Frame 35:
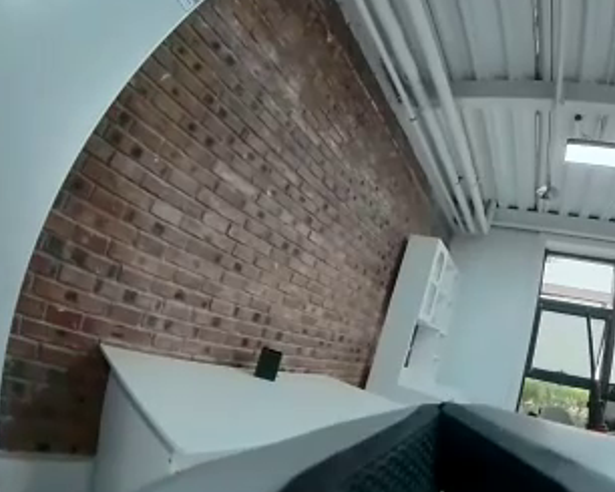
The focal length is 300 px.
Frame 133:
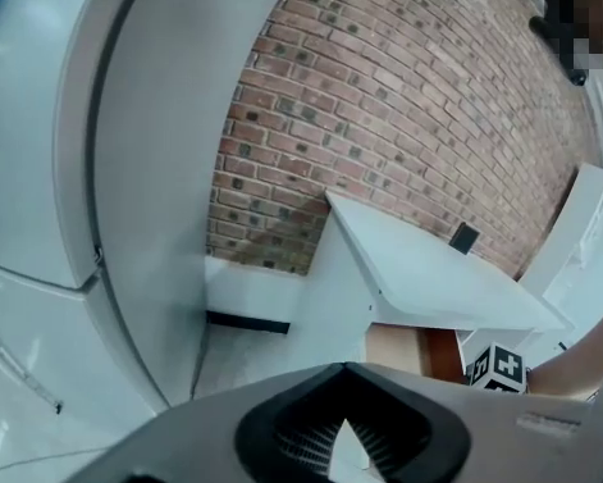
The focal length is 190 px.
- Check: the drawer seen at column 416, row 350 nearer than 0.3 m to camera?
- no
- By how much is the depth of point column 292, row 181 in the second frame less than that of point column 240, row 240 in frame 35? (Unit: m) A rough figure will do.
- 0.6 m
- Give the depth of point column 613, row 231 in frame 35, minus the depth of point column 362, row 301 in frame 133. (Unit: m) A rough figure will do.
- 1.9 m
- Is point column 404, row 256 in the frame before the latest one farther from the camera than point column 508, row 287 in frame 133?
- yes
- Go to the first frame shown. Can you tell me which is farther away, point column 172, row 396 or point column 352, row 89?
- point column 352, row 89
